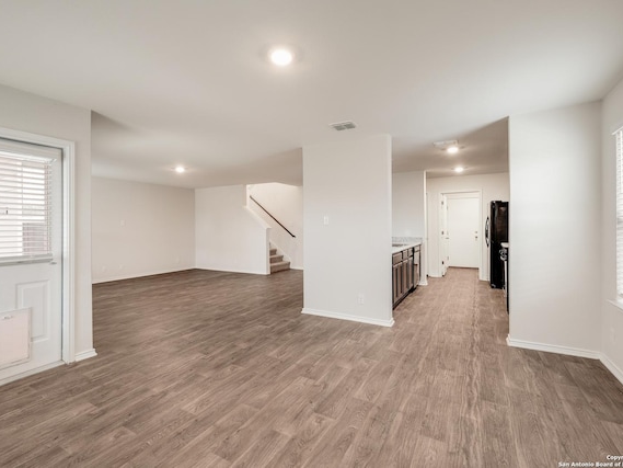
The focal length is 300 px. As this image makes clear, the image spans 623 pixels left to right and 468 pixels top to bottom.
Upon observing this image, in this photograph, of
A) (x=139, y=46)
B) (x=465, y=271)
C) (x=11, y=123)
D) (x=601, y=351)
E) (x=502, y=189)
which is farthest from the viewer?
(x=465, y=271)

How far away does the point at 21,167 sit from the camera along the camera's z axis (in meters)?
2.64

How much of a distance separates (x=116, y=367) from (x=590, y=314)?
4.69m

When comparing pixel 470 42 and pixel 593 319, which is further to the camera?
pixel 593 319

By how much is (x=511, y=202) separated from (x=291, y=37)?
2908mm

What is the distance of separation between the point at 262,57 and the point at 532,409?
10.5 feet

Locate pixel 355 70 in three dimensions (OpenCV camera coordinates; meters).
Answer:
(0.34, -1.29, 2.41)

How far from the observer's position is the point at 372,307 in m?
4.19

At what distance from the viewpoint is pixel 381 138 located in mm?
4122

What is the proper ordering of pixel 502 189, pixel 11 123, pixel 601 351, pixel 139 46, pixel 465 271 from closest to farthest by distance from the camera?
pixel 139 46 → pixel 11 123 → pixel 601 351 → pixel 502 189 → pixel 465 271

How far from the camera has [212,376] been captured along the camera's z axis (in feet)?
8.79

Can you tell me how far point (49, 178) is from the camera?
111 inches

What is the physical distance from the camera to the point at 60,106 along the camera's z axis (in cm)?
284

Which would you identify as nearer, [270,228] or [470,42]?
[470,42]

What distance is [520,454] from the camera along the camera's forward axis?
5.89ft

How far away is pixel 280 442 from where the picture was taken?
186 cm

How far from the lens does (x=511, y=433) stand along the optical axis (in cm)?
198

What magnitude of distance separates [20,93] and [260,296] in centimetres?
429

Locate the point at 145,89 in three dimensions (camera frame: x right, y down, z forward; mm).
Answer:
(-1479, -1281, 2639)

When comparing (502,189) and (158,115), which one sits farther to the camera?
(502,189)

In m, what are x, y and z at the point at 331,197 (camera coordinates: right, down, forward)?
(0.28, -0.53, 4.48)

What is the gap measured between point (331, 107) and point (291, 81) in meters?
0.70

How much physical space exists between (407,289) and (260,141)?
3.64m
